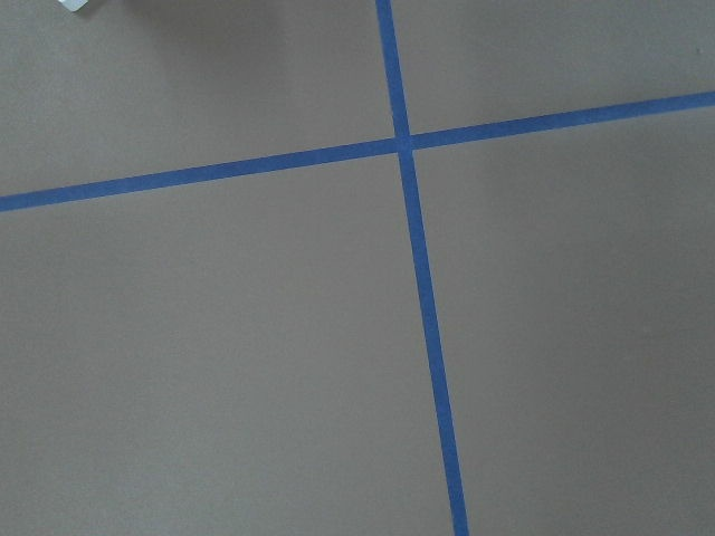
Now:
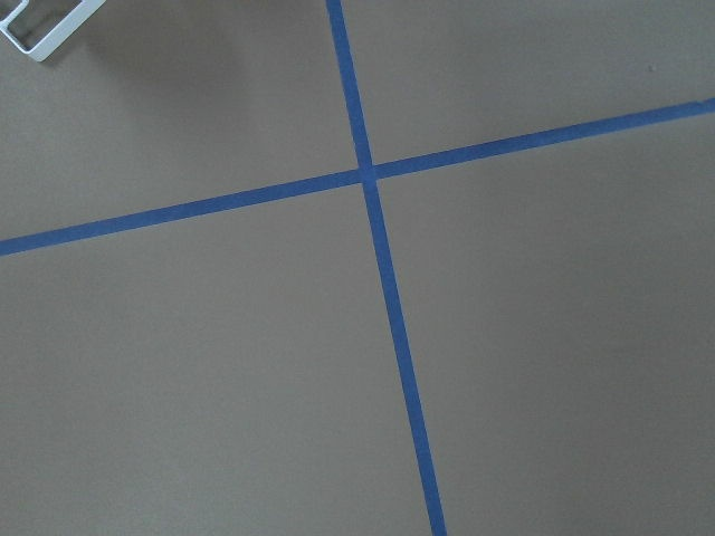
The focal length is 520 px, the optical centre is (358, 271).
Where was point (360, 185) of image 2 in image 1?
[396, 155]
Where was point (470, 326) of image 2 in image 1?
[500, 305]
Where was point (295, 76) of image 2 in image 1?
[335, 39]
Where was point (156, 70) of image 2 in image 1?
[193, 26]
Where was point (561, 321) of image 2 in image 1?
[592, 304]
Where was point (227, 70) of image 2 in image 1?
[265, 30]
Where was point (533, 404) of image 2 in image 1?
[559, 387]
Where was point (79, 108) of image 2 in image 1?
[112, 61]
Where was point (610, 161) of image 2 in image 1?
[652, 143]
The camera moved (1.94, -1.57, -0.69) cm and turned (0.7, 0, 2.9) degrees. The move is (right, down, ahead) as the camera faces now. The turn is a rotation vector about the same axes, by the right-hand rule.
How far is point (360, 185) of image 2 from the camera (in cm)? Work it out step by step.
Match in image 1: (396, 155)
Lens distortion: small
Without the rotation = (396, 155) rotated by (-0.7, 0, -2.9) degrees = (390, 160)
Disparity in x = 390 - 360 = 30 px
Pixels from centre = 390 - 358 = 32 px
Depth = (focal length * move right - pixels from centre * move ahead) / disparity = (520 * 1.94 - 32 * (-0.69)) / 30 = (1008.8 - (-22.08)) / 30 = 1030.88 / 30 = 34.4 cm
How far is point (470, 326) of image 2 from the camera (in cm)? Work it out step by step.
Match in image 1: (500, 305)
Lens distortion: small
Without the rotation = (500, 305) rotated by (-0.7, 0, -2.9) degrees = (502, 304)
Disparity in x = 502 - 470 = 32 px
Pixels from centre = 502 - 358 = 144 px
Depth = (focal length * move right - pixels from centre * move ahead) / disparity = (520 * 1.94 - 144 * (-0.69)) / 32 = (1008.8 - (-99.36)) / 32 = 1108.16 / 32 = 34.6 cm
